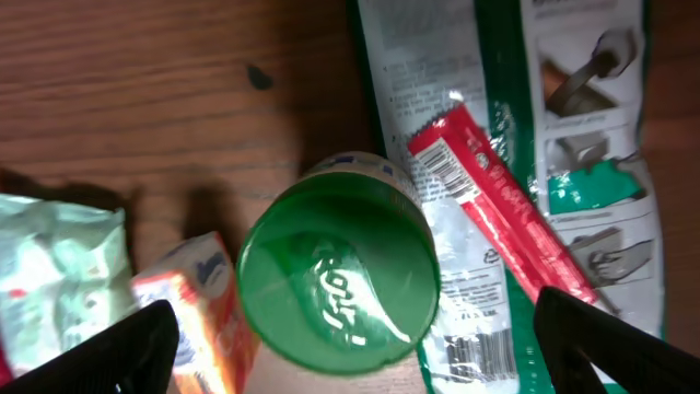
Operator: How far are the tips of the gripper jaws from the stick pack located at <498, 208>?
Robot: about 107 mm
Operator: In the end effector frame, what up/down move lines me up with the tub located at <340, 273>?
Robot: 5 mm up
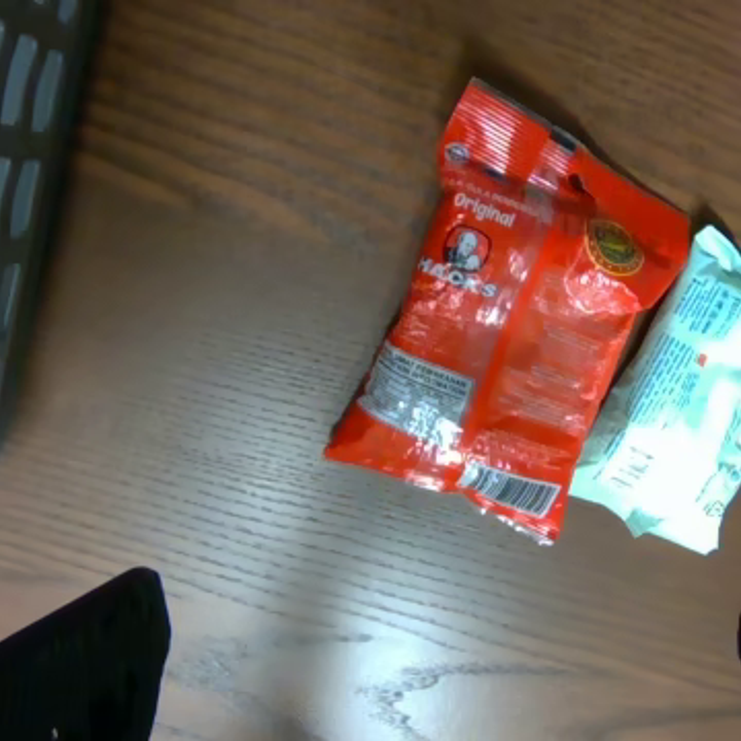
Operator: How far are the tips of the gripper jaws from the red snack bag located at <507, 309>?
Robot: about 180 mm
